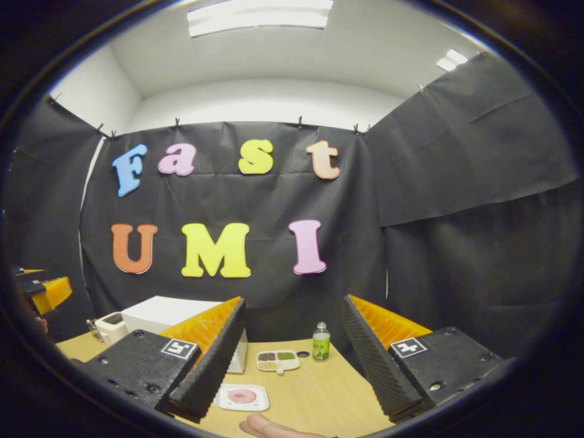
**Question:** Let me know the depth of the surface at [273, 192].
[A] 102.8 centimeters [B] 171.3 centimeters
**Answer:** [A] 102.8 centimeters

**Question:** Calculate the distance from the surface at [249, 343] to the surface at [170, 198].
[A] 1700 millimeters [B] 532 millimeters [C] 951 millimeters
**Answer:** [C] 951 millimeters

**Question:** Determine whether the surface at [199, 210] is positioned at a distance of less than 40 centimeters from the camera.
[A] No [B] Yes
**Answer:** [A] No

